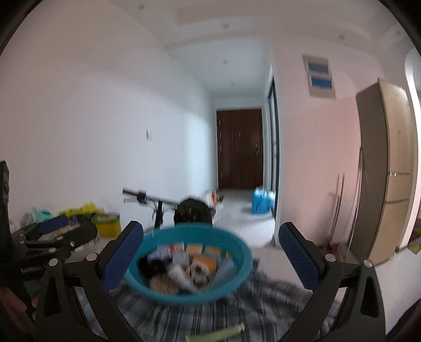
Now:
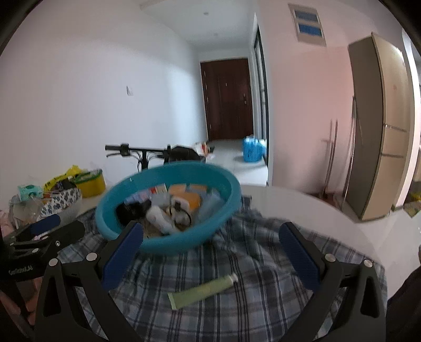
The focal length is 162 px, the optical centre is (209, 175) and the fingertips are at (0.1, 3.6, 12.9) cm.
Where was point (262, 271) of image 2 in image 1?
[264, 323]
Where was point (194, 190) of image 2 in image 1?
[211, 253]
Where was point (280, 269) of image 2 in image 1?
[279, 321]
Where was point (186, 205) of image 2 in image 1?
[206, 270]
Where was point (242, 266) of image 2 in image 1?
[249, 318]
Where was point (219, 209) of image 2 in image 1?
[234, 275]
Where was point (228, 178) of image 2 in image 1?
[241, 245]
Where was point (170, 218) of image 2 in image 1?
[190, 278]
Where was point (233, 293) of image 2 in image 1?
[240, 339]
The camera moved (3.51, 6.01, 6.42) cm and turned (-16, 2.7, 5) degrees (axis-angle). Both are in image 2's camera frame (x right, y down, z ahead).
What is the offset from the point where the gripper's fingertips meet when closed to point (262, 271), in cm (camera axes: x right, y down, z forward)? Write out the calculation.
Same point in image 1: (264, 323)
Lens distortion: too large to triangulate
Depth by eye ~ 21.7 cm
Right of the camera ~ 8.5 cm
Down from the camera ~ 15.4 cm
From the fingertips = (right, down, depth) - fingertips = (8.5, 15.4, 21.7) - (0.1, 3.6, 12.9) = (8.4, 11.8, 8.8) cm
Would closing now pinch that exact spot? no
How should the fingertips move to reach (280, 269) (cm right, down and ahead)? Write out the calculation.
Same point in image 1: (279, 321)
Lens distortion: too large to triangulate
Depth by eye ~ 22.8 cm
Right of the camera ~ 12.4 cm
Down from the camera ~ 16.4 cm
From the fingertips = (right, down, depth) - fingertips = (12.4, 16.4, 22.8) - (0.1, 3.6, 12.9) = (12.3, 12.8, 9.9) cm
Would closing now pinch that exact spot? no
